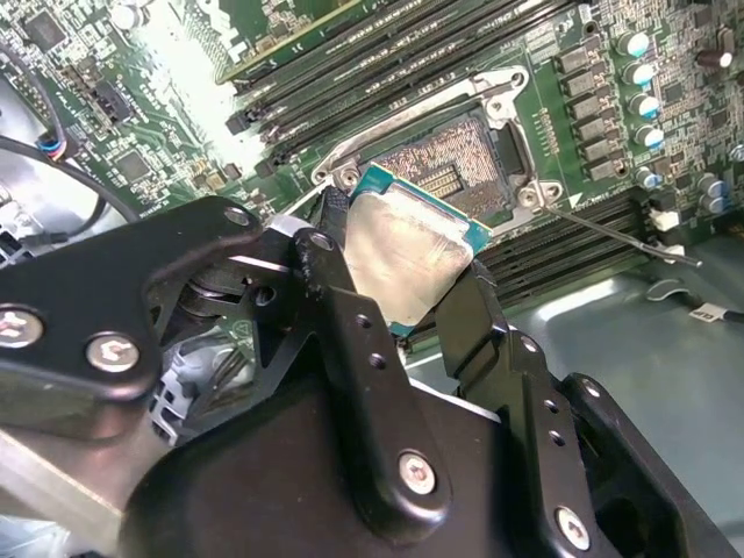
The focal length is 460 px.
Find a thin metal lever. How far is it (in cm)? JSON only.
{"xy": [617, 235], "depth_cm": 22.4}
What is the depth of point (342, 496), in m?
0.062
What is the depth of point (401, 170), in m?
0.209
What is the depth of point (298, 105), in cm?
19.3
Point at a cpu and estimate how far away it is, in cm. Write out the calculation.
Location: (409, 250)
Edges: (348, 198), (449, 288)
Size in the image = sqrt((449 - 348)^2 + (288 - 198)^2) = 135 px
Physical size ≈ 4.4 cm
Depth = focal length * physical size / size in the image = 460 * 4.4 / 135 = 15.0 cm
